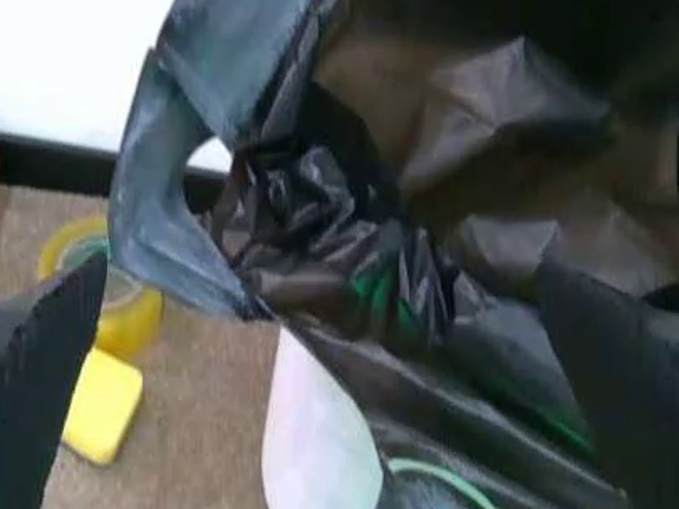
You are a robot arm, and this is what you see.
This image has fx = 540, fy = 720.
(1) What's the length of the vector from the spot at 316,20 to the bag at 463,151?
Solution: 119 millimeters
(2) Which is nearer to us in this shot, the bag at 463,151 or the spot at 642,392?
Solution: the spot at 642,392
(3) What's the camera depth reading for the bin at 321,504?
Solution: 387 millimeters
